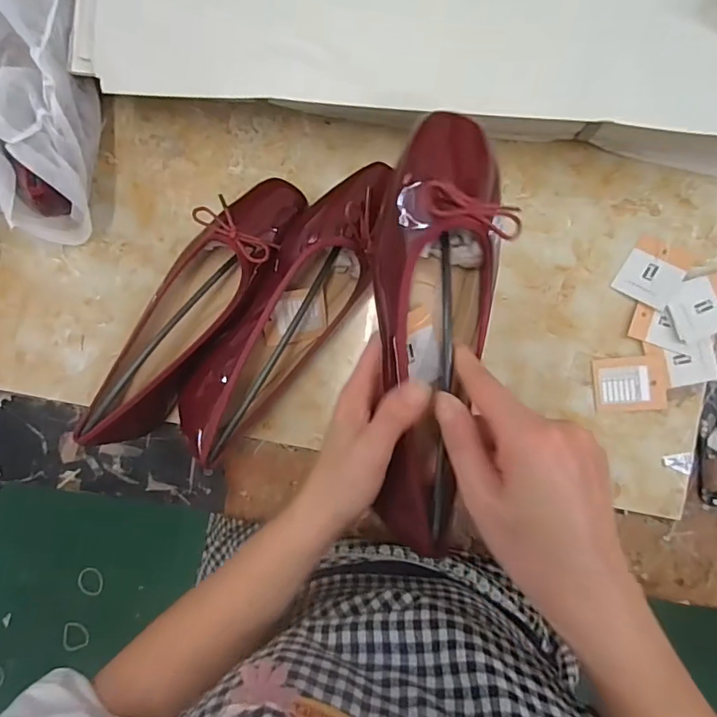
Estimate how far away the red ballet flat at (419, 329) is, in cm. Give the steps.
Edge pixels: (472, 119), (380, 520)
Real span ~ 24.7 cm
Span in the image = sqrt((472 - 380)**2 + (520 - 119)**2) = 411 px
Focal length ~ 490 px
Depth = focal length * real span / span in the image = 490 * 24.7 / 411 = 29.4 cm
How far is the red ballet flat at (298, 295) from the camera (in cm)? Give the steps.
Edge pixels: (392, 170), (192, 452)
Real span ~ 28.0 cm
Span in the image = sqrt((392 - 192)**2 + (452 - 170)**2) = 346 px
Depth = focal length * real span / span in the image = 490 * 28.0 / 346 = 39.7 cm
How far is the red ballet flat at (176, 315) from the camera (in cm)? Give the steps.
Edge pixels: (268, 179), (97, 446)
Real span ~ 26.3 cm
Span in the image = sqrt((268 - 97)**2 + (446 - 179)**2) = 317 px
Depth = focal length * real span / span in the image = 490 * 26.3 / 317 = 40.7 cm
